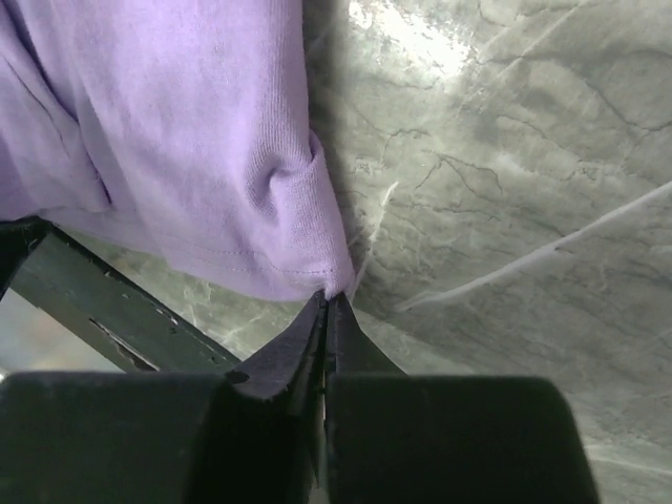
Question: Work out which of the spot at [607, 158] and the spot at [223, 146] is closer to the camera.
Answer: the spot at [607, 158]

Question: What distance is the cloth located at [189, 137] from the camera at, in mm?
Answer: approx. 135 mm

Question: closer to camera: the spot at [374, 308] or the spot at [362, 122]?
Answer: the spot at [362, 122]

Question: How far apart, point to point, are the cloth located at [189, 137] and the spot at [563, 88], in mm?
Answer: approx. 108 mm

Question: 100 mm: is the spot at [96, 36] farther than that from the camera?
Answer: yep

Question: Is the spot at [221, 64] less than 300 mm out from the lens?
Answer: yep

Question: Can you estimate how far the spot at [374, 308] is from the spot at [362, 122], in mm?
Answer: approx. 68 mm

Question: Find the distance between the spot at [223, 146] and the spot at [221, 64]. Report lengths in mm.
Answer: approx. 26 mm

